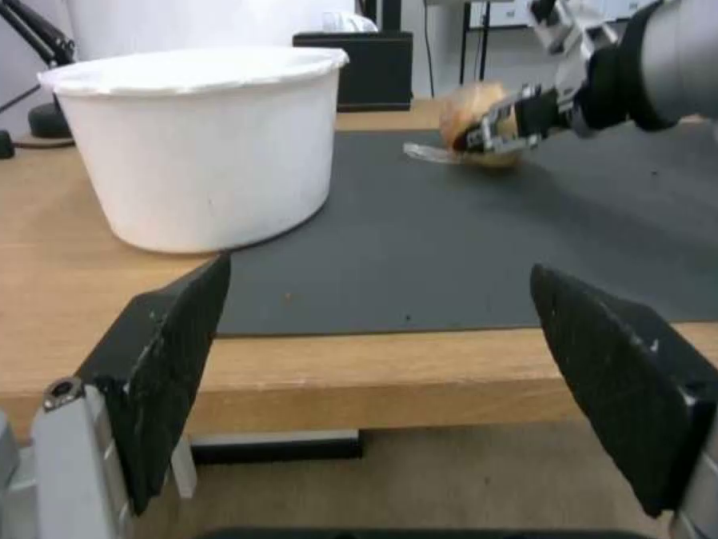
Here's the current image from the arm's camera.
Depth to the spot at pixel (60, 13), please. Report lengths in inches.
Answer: 26.8
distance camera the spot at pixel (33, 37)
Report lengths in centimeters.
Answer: 55.9
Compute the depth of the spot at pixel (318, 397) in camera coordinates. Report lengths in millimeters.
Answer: 189
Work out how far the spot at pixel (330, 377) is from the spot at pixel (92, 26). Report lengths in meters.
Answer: 0.828
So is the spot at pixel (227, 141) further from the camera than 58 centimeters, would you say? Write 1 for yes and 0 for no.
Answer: 0
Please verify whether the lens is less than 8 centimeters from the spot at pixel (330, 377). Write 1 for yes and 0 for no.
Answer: 0
